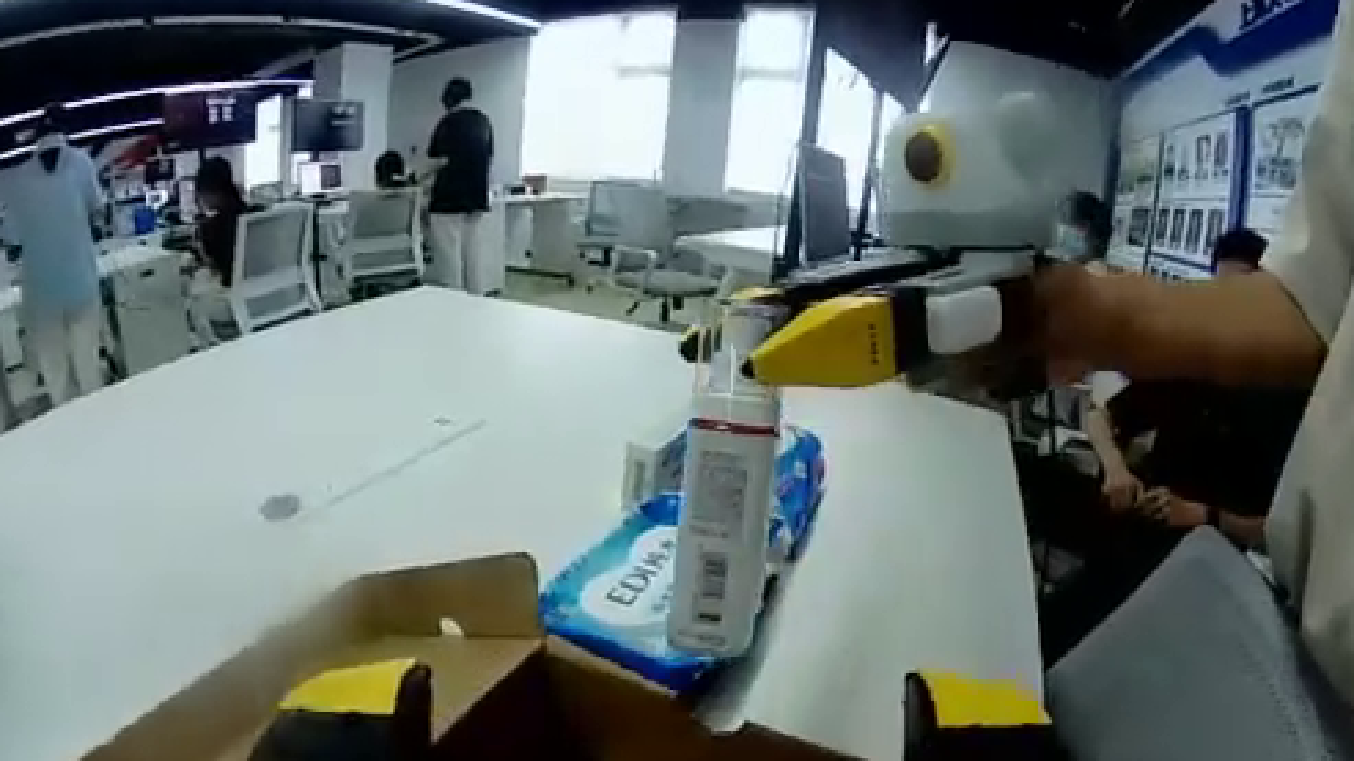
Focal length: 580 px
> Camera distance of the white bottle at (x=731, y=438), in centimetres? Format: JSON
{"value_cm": 17.6}
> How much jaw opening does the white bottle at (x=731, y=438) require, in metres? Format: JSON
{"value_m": 0.028}
